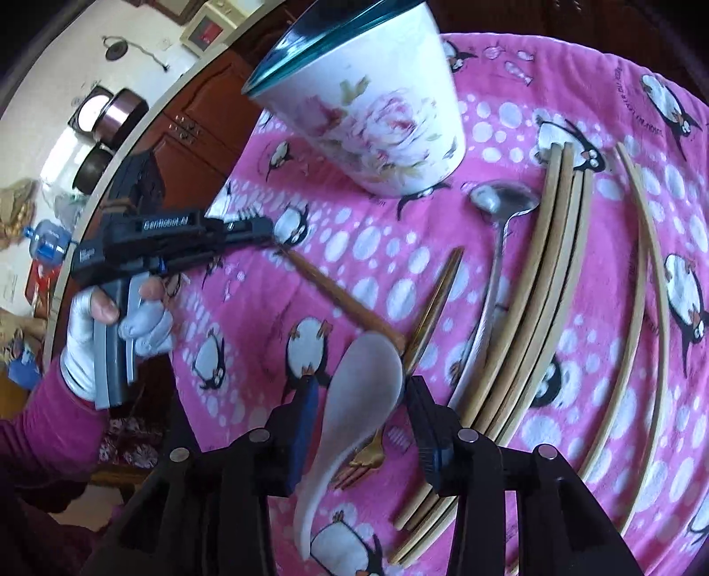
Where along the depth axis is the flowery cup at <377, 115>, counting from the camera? Estimated at 106 millimeters.
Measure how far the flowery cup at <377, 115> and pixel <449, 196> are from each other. The distance is about 68 millimeters.
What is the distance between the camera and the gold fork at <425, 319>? The gold fork at <425, 319> sits about 134 millimeters away.
